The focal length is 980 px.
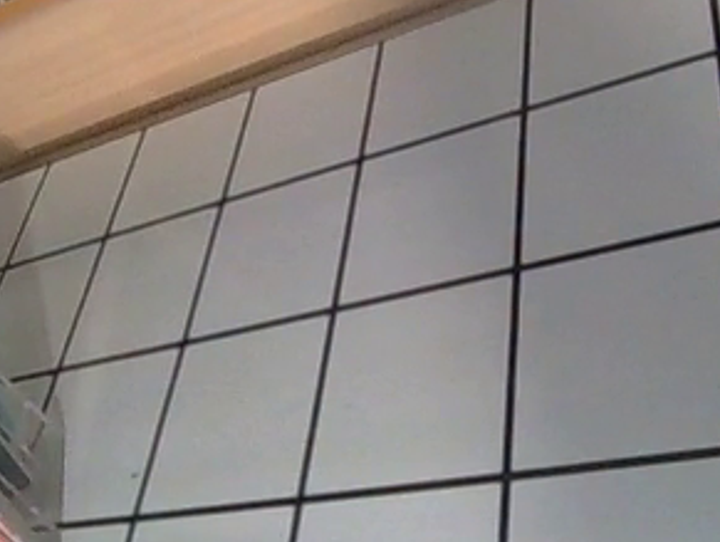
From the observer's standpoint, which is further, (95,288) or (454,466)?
(95,288)

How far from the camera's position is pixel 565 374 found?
39.8 centimetres

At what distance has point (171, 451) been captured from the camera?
1.634 ft

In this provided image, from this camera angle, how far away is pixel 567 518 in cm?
36.4

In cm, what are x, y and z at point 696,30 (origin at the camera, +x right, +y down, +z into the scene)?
(16.3, -11.7, 46.5)

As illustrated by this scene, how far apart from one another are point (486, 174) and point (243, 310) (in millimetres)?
150

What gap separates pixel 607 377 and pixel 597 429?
22 millimetres

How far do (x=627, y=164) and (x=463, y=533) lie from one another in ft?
0.594

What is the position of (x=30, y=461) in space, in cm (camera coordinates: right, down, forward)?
(-17.3, 10.0, 52.1)

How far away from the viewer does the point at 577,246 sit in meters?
0.431

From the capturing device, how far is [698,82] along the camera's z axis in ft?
1.461

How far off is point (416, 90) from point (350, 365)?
0.581 feet

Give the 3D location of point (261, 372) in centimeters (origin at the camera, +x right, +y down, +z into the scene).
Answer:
(-5.0, 5.1, 49.6)

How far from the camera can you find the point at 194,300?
22.03 inches

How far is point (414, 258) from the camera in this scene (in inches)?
19.01

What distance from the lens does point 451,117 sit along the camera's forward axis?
527 mm

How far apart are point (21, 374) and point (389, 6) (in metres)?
0.329

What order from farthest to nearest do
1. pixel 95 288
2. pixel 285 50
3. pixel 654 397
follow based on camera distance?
pixel 285 50
pixel 95 288
pixel 654 397

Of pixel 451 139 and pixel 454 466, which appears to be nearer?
pixel 454 466

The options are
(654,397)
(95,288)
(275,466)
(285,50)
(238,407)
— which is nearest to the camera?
(654,397)

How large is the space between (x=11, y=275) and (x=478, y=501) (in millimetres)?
428

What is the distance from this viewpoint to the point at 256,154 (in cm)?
60.8

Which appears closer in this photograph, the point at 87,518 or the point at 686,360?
the point at 686,360
